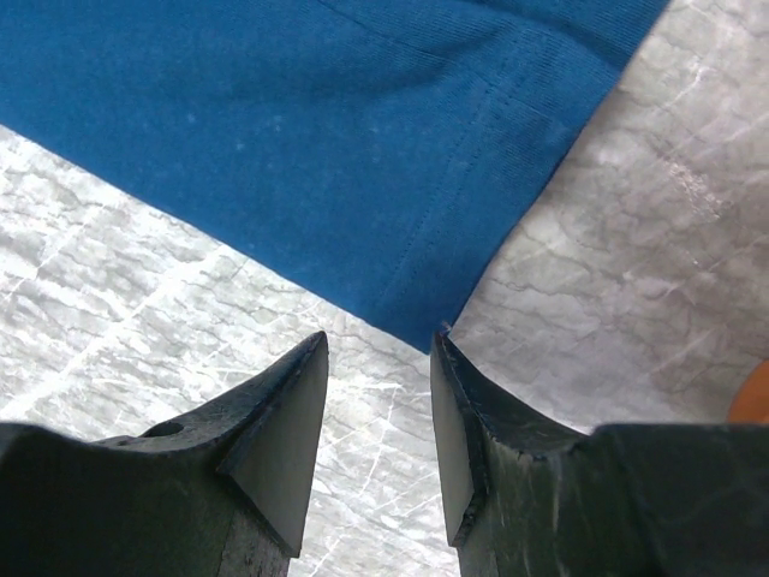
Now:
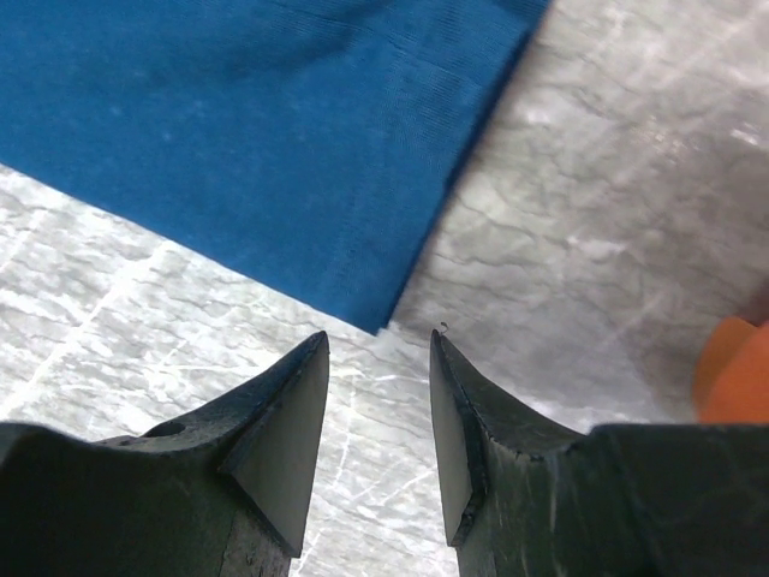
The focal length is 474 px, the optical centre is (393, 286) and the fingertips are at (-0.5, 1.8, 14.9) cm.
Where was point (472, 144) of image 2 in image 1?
[548, 181]
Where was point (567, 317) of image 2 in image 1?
[613, 348]
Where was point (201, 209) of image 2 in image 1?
[266, 220]
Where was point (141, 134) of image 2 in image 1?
[214, 142]
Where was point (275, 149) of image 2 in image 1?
[347, 168]
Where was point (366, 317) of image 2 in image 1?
[420, 336]
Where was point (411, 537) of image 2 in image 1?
[431, 549]
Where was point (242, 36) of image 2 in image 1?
[335, 60]
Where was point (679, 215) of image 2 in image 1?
[734, 260]
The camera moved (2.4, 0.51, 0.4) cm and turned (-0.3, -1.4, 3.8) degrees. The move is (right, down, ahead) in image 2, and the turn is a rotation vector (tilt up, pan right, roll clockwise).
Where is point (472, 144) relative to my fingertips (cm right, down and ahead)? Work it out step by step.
Same point in image 1: (548, 181)
Lens distortion: small
Without the rotation = (548, 181) rotated by (0.3, 1.4, -3.8) degrees = (554, 167)
Shift in x = 554 - 472 = 82 px
Pixels from centre = 554 - 393 = 161 px
Depth = (focal length * move right - pixels from centre * move ahead) / shift = (474 * 2.4 - 161 * 0.4) / 82 = (1137.6 - 64.4) / 82 = 1073.2 / 82 = 13.1 cm
Right of the camera = (x - centre x) * depth / focal length = (472 - 393) * 13.1 / 474 = 2.2 cm
Down from the camera = (y - centre y) * depth / focal length = (144 - 286) * 13.1 / 474 = -3.9 cm
From the fingertips = (right, down, depth) - fingertips = (2.2, -3.9, 13.1) - (-0.5, 1.8, 14.9) = (2.7, -5.7, -1.8) cm
If I closed now, would that point be between the fingertips? no
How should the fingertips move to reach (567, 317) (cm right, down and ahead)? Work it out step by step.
Same point in image 1: (613, 348)
Lens distortion: small
Without the rotation = (613, 348) rotated by (0.3, 1.4, -3.8) degrees = (631, 331)
Shift in x = 631 - 567 = 64 px
Pixels from centre = 631 - 393 = 238 px
Depth = (focal length * move right - pixels from centre * move ahead) / shift = (474 * 2.4 - 238 * 0.4) / 64 = (1137.6 - 95.2) / 64 = 1042.4 / 64 = 16.3 cm
Right of the camera = (x - centre x) * depth / focal length = (567 - 393) * 16.3 / 474 = 6.0 cm
Down from the camera = (y - centre y) * depth / focal length = (317 - 286) * 16.3 / 474 = 1.1 cm
From the fingertips = (right, down, depth) - fingertips = (6.0, 1.1, 16.3) - (-0.5, 1.8, 14.9) = (6.5, -0.7, 1.4) cm
If I closed now, would that point be between the fingertips? no
